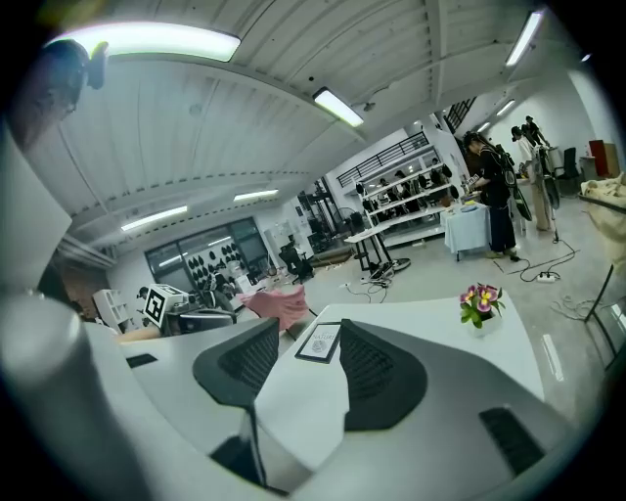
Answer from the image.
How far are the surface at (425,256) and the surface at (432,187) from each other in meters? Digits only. 1.46
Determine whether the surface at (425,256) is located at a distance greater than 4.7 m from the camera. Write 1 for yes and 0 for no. 0
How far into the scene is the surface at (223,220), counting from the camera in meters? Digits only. 4.35
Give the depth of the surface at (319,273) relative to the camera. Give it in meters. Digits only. 4.27
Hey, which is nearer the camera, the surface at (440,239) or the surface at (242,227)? surface at (440,239)
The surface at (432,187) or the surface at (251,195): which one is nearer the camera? surface at (432,187)
